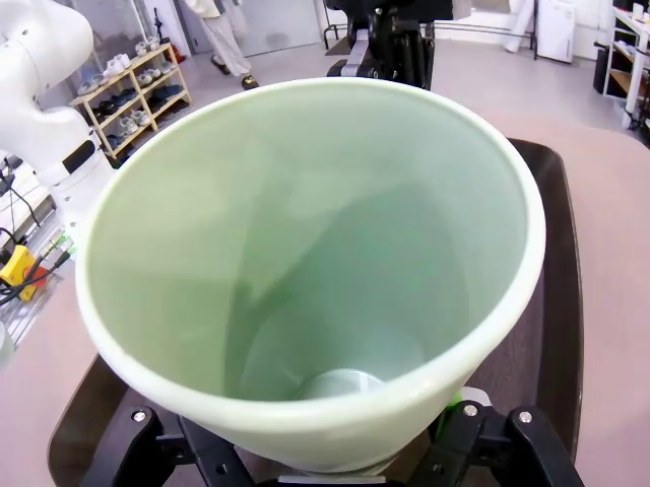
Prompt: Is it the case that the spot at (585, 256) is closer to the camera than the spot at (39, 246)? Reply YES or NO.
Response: YES

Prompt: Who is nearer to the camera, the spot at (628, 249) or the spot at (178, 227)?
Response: The spot at (178, 227)

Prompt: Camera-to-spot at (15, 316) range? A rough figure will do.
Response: Approx. 50 cm

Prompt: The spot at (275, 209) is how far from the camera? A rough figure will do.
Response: Approx. 13 cm

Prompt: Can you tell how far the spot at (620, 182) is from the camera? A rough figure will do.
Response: Approx. 27 cm

